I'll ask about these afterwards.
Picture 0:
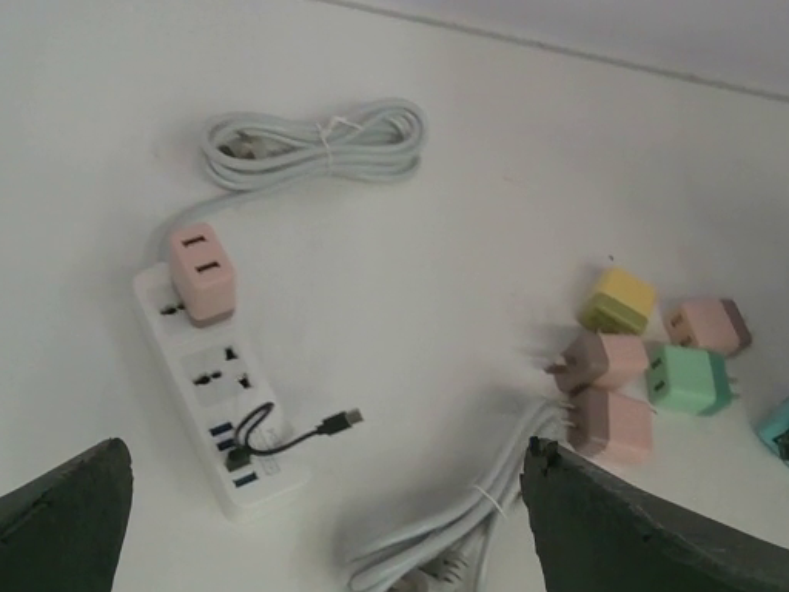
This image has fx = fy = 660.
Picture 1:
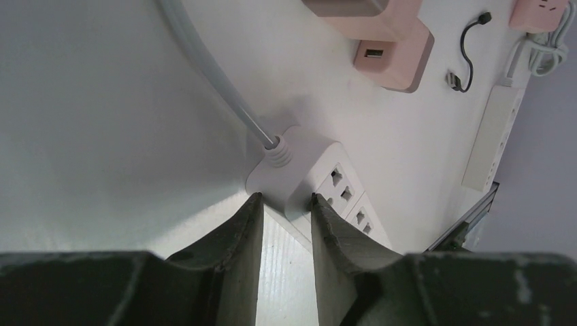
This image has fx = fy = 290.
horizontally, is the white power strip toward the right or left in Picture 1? right
